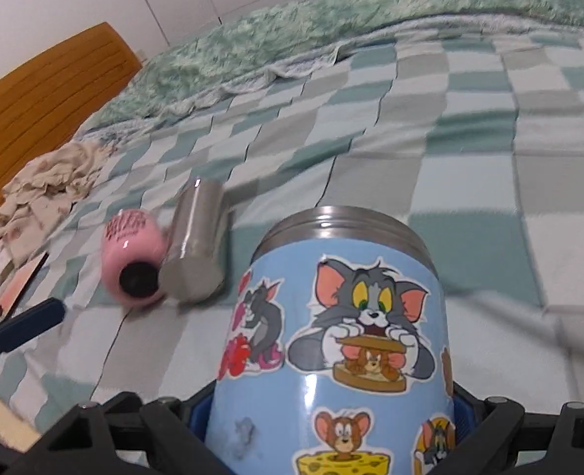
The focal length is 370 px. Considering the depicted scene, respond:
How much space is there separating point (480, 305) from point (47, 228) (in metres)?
0.998

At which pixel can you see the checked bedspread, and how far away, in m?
(504, 135), 0.348 m

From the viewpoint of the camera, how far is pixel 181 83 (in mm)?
1075

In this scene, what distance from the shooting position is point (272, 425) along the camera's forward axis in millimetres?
73

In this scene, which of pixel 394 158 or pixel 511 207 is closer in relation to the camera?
pixel 511 207

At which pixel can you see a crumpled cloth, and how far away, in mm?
(37, 194), 870 mm

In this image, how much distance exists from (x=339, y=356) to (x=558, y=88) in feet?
1.787

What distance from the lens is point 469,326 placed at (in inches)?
8.18

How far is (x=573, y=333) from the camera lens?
166mm

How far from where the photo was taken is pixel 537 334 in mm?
180

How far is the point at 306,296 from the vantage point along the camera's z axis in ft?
0.296

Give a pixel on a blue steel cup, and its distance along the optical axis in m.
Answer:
(347, 357), 0.079 m

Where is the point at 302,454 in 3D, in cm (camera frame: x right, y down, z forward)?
(0.1, 4.5, 6.7)

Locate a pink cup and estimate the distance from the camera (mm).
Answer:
[133,253], 342 mm

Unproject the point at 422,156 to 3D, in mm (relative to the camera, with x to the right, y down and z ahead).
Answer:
(140, -92, 379)

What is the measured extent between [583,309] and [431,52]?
24.37 inches

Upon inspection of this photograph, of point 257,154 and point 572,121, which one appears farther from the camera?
point 257,154

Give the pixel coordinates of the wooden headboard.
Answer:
(22, 110)

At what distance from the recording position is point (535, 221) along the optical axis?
25.0cm

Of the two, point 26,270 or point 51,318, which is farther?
point 26,270

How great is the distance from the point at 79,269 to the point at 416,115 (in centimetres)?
54.7

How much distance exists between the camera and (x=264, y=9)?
1.065 meters
